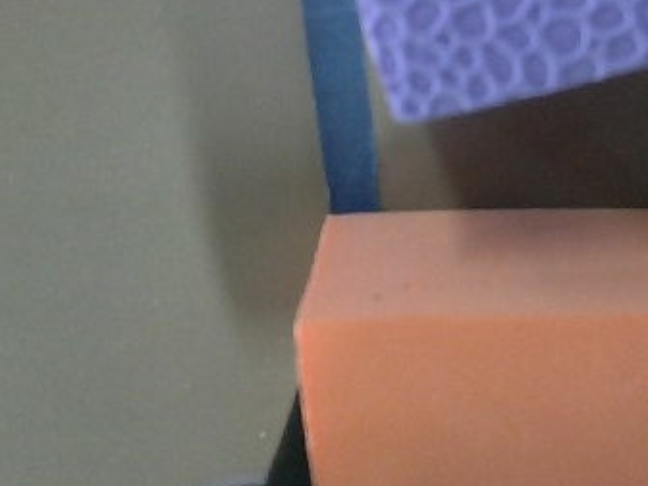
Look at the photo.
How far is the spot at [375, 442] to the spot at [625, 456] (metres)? Straight line: 0.033 m.
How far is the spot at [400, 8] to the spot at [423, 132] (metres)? Straight line: 0.069 m.
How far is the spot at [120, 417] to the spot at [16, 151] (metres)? Straight line: 0.056 m.
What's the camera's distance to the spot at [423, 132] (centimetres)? Roughly 16.4 cm.
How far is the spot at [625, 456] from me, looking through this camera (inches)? Maybe 4.6 in.
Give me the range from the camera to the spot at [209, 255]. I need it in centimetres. Maybe 17.7 cm.
